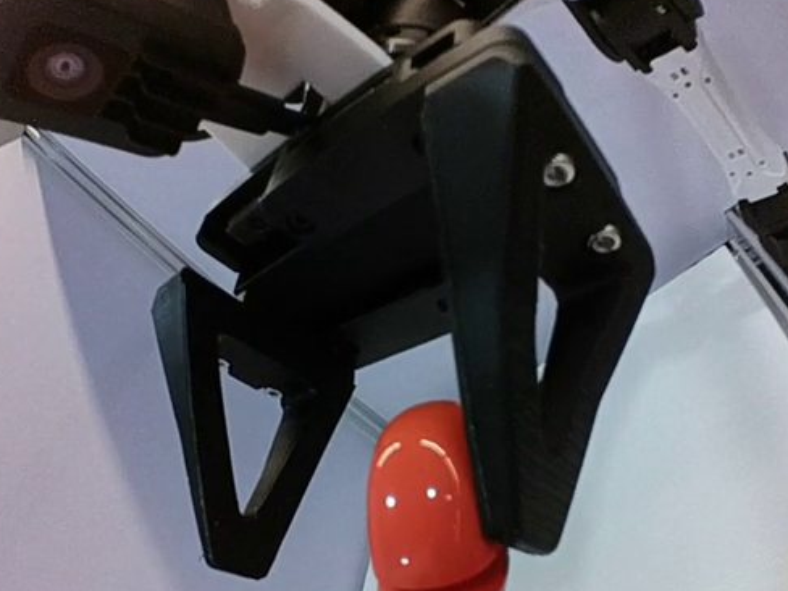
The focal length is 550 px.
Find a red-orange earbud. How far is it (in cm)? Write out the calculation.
Pixel: (443, 574)
Opposite edges: (370, 548), (483, 537)
Size in the image = √((483 - 370)² + (548 - 537)²) = 114 px
Actual size ≈ 1.6 cm
Depth = focal length × actual size / size in the image = 550 × 1.6 / 114 = 7.7 cm
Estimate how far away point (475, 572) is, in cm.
7.3
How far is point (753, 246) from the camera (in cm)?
65.4
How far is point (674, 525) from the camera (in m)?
0.494
